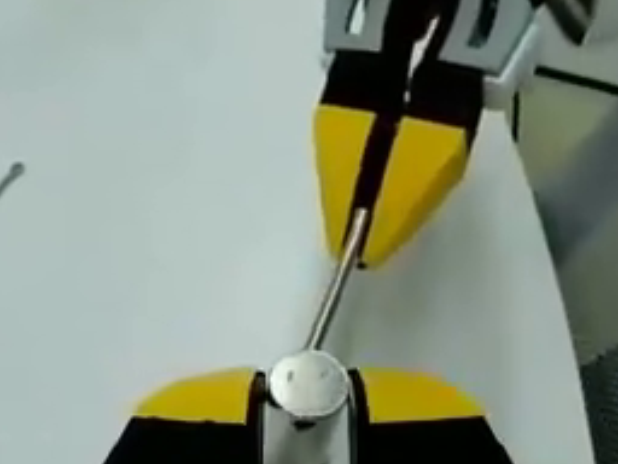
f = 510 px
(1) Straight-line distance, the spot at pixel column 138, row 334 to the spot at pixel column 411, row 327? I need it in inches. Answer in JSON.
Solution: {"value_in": 4.5}
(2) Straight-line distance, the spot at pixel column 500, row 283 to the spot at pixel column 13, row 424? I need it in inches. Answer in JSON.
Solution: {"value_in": 8.7}
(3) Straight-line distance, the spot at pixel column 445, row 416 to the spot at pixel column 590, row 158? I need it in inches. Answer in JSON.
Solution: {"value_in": 9.4}
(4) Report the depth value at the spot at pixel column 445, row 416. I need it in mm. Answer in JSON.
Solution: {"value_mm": 92}
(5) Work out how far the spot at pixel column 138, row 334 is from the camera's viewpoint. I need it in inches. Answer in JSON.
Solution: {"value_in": 7.8}
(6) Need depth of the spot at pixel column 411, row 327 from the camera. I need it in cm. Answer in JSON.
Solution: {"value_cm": 21.6}
